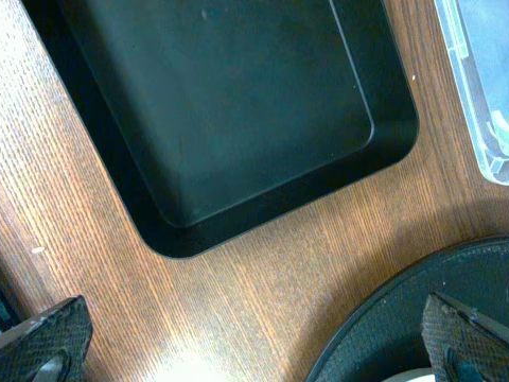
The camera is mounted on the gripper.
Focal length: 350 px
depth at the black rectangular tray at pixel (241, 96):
0.237 m
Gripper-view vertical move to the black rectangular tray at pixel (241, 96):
up
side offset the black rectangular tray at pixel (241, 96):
0.013 m to the left
